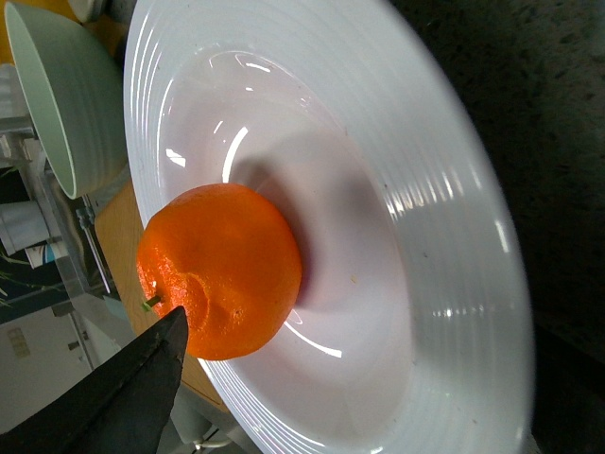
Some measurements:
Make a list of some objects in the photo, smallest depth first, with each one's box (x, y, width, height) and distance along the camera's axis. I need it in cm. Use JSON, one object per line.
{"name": "white plate", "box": [125, 0, 408, 454], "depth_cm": 9.9}
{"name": "orange tangerine", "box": [137, 183, 165, 177], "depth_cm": 13.5}
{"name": "light green bowl", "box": [5, 3, 122, 196], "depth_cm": 23.0}
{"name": "wooden cutting board", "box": [95, 181, 133, 230], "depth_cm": 37.9}

